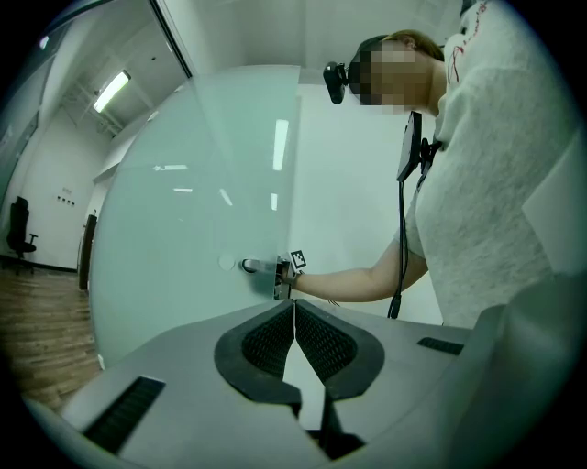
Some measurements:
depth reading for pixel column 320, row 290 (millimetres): 352
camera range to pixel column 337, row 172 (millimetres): 635
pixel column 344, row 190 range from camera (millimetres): 614
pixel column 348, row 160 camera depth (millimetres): 645
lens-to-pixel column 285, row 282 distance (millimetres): 394
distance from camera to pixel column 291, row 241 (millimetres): 577
